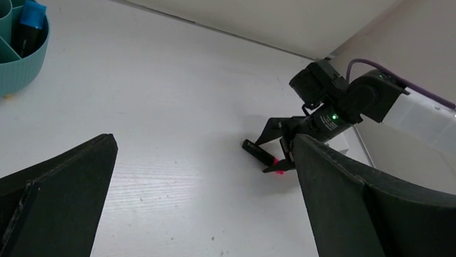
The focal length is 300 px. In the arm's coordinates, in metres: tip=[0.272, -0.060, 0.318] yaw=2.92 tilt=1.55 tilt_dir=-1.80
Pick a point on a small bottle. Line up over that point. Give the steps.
Small bottle: at (26, 42)
Where the gripper would land: (79, 254)
Error right in the image ≈ -0.146 m
Error up in the image ≈ 0.230 m
Image right, in the arm's axes = (cos(yaw), sin(yaw)) = (cos(2.92), sin(2.92)) = (-0.976, 0.220)
Image up, in the arm's axes = (-sin(yaw), cos(yaw)) = (-0.220, -0.976)
Move = error right * image right + error up * image up = -0.146 * (-0.976, 0.220) + 0.230 * (-0.220, -0.976) = (0.092, -0.257) m
New position = tip + move = (0.272, -0.060) + (0.092, -0.257) = (0.364, -0.317) m
Length of the move = sqrt(0.092^2 + (-0.257)^2) = 0.273 m
Lined up to begin with (within 0.02 m)? 0.273 >= 0.02, so no
